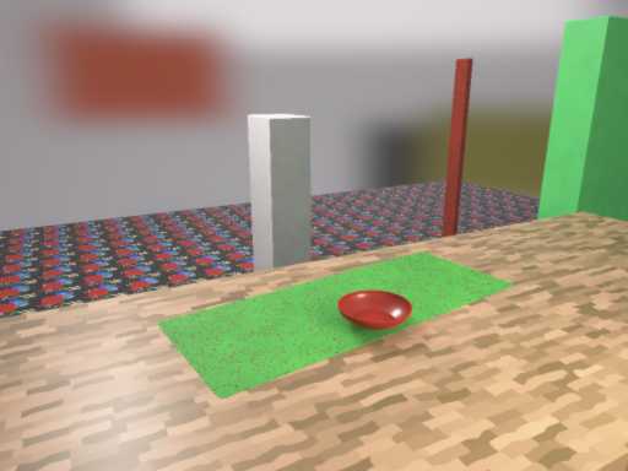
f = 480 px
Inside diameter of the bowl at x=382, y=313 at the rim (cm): 9.8 cm
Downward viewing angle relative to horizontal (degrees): 17°
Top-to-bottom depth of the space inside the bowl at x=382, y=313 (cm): 2.2 cm
